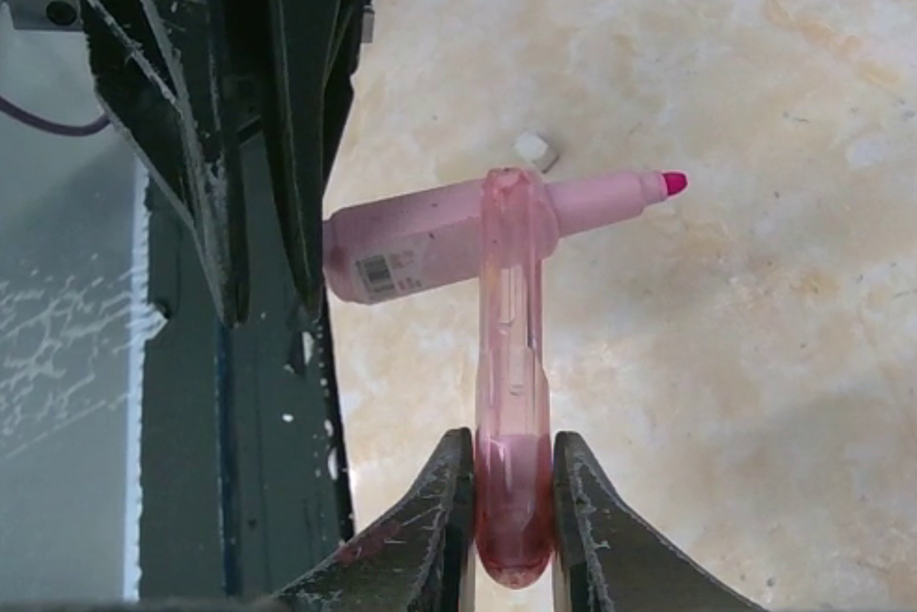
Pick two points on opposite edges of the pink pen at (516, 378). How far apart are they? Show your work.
Actual size ≈ 1.2 cm
Opposite edges: (478, 378), (546, 379)
Apparent size = √((546 - 478)² + (379 - 378)²) = 68 px
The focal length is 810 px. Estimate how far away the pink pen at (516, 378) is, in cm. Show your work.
Distance from the camera = focal length × actual size / apparent size = 810 × 1.2 / 68 = 14.3 cm
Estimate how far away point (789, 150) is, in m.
0.31
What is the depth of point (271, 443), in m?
0.38
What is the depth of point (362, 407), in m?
0.36
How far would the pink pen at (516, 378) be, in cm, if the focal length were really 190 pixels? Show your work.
Distance from the camera = focal length × actual size / apparent size = 190 × 1.2 / 68 = 3.4 cm
